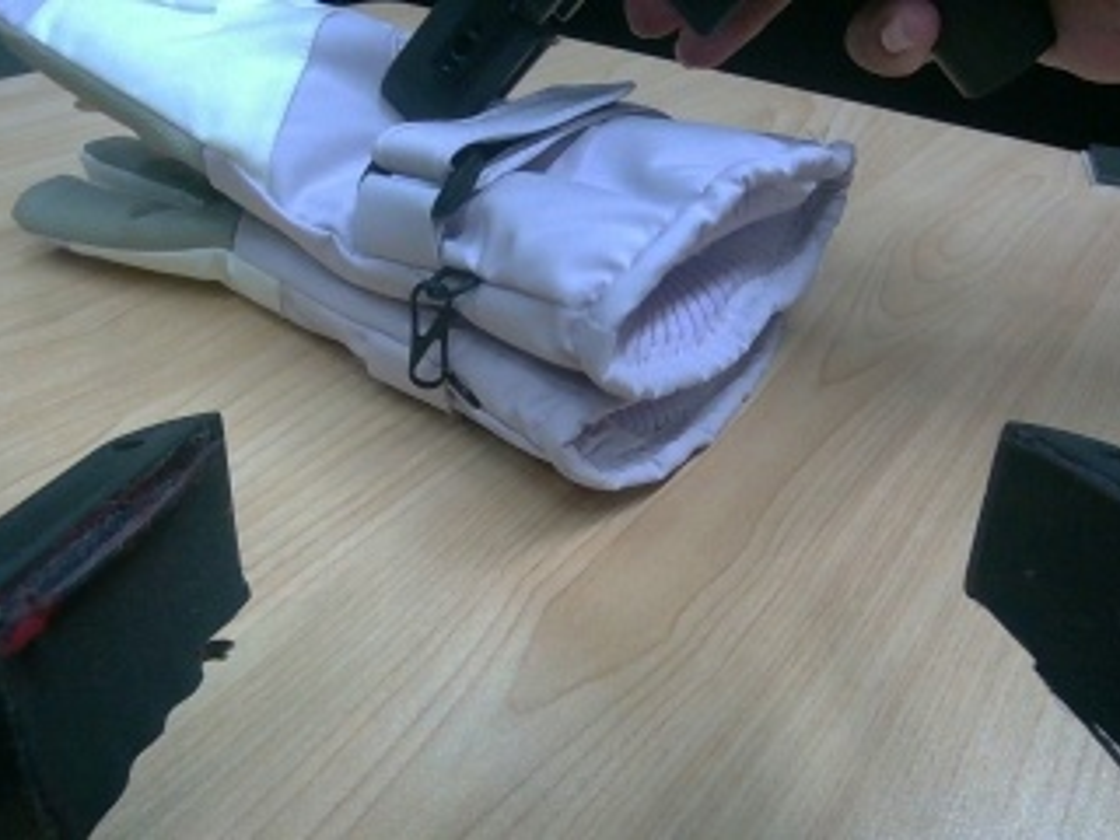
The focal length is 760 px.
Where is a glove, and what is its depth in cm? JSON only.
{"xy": [621, 225], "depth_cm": 15.3}
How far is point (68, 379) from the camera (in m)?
0.21
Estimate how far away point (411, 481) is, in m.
0.18
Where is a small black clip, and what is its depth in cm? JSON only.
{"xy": [435, 292], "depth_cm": 17.0}
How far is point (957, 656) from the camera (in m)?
0.14
